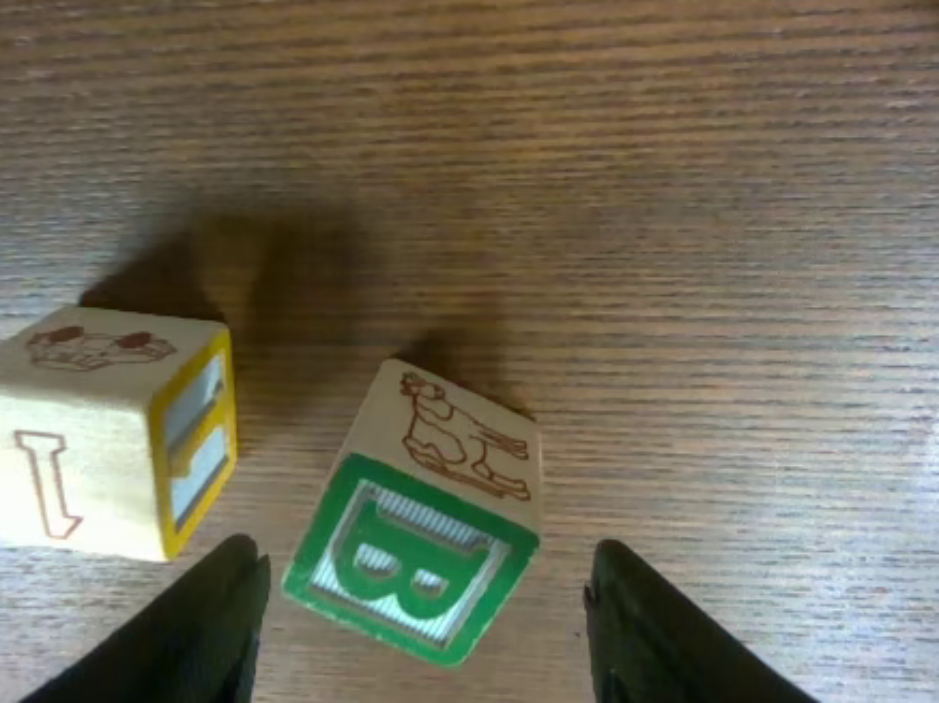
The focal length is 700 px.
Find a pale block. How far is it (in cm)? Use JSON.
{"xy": [95, 405], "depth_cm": 9.6}
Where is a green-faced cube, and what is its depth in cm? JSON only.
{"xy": [420, 542], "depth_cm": 9.6}
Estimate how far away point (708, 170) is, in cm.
10.2
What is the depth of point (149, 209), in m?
0.116
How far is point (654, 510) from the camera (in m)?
0.124
